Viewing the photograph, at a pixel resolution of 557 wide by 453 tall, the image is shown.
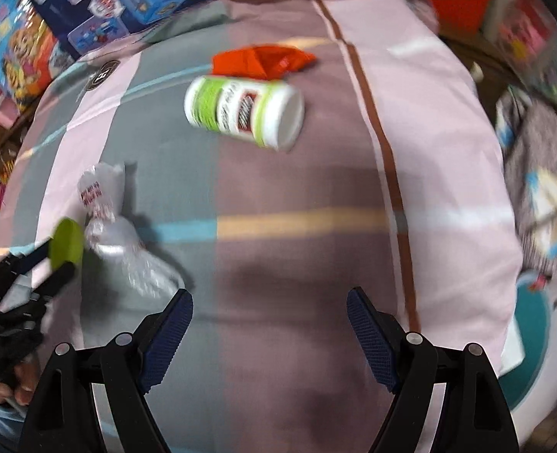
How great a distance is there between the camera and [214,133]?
20.1 centimetres

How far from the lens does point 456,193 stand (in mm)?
161

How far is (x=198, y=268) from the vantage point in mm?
171

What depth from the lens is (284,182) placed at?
0.182 meters

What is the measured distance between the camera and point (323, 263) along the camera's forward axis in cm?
16.3

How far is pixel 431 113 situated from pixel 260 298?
0.220 m

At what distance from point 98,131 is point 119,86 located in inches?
3.50

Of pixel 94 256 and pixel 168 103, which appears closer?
pixel 94 256

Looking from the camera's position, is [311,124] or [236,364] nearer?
[236,364]

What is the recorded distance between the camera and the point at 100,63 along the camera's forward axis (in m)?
0.268

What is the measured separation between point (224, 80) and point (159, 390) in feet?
0.864

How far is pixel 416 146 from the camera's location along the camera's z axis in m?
0.176

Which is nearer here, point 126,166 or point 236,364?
point 236,364

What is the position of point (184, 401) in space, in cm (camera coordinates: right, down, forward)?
(-7.5, 14.2, 14.2)

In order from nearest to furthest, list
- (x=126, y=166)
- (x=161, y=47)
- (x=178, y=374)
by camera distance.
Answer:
(x=178, y=374)
(x=126, y=166)
(x=161, y=47)

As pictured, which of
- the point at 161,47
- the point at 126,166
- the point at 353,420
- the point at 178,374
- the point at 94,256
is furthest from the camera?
the point at 161,47

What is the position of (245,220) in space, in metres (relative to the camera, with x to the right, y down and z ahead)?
(-0.025, -0.005, 0.177)

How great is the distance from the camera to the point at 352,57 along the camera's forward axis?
0.621 ft

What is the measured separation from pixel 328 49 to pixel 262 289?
0.244 metres

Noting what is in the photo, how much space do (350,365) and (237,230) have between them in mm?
131

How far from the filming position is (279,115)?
147 millimetres

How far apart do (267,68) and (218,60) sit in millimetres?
45

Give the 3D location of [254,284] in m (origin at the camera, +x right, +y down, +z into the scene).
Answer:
(-0.017, 0.041, 0.164)
